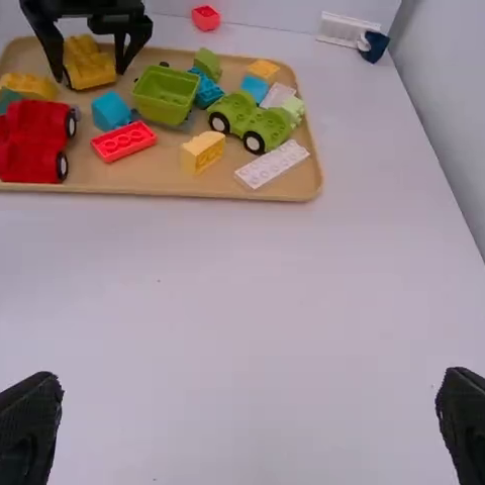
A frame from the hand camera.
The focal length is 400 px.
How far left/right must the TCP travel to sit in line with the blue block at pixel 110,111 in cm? 15 cm left
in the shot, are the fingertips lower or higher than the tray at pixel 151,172 Lower
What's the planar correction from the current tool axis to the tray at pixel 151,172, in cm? 11 cm left, 4 cm down
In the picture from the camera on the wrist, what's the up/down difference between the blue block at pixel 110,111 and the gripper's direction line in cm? 2 cm up
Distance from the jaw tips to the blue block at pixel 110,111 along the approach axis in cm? Around 38 cm
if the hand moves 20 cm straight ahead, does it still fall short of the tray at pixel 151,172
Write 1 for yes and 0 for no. 1
